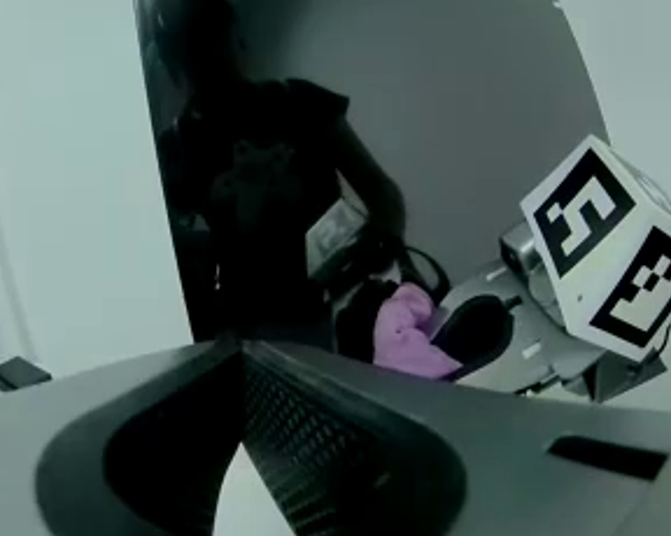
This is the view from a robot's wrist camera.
Find the distance between the spot at pixel [50, 285] and the camera. From the lens, the spot at pixel [50, 285] is about 0.489 m away.
please estimate depth for the spot at pixel [301, 24] The picture puts the spot at pixel [301, 24] at a depth of 0.240 m.
dist the spot at pixel [301, 24] to the spot at pixel [495, 262]? The spot at pixel [301, 24] and the spot at pixel [495, 262] are 0.237 m apart.
Which has the lower depth value, the spot at pixel [10, 287] or the spot at pixel [464, 106]? Between the spot at pixel [464, 106] and the spot at pixel [10, 287], the nearer to the camera turns out to be the spot at pixel [464, 106].
Measure the spot at pixel [332, 78] to the spot at pixel [252, 194], straight line. The spot at pixel [332, 78] and the spot at pixel [252, 194] are 0.118 m apart.
How far is the spot at pixel [10, 287] from the spot at pixel [464, 106]? A straight line from the spot at pixel [10, 287] to the spot at pixel [464, 106] would be 0.714 m long.
